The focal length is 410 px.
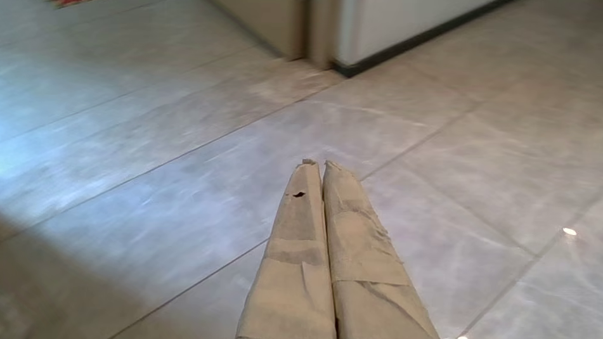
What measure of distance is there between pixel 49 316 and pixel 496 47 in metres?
1.682

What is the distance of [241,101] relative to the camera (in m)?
1.315

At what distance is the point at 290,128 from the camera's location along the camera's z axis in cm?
122.5

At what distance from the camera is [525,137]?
1.229m

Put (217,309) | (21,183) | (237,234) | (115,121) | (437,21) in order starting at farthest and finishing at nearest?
(437,21)
(115,121)
(21,183)
(237,234)
(217,309)

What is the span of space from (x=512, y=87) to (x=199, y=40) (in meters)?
1.143

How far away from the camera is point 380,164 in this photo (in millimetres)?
1122

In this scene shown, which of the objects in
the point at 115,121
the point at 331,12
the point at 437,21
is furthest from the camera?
the point at 437,21

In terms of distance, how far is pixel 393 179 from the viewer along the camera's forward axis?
1.082 meters

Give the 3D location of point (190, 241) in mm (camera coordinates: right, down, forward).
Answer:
(-250, 162, 904)

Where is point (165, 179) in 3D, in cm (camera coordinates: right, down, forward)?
(-35.2, 2.5, 104.6)

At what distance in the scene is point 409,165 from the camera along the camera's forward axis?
1.121 m

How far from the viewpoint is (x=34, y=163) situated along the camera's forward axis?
1078 millimetres

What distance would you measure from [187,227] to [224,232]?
8.7 centimetres

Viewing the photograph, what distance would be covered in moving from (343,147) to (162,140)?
51.5 cm

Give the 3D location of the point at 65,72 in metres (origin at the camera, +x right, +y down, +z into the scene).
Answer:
(-0.835, -0.343, 1.431)

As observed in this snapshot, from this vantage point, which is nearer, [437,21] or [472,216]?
[472,216]

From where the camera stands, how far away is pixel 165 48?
5.151 ft

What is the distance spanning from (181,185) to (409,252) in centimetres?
57.2

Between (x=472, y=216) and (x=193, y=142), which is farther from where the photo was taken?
(x=193, y=142)

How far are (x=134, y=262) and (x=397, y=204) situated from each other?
62.5 centimetres

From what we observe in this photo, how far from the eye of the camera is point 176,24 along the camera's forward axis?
172.1 cm
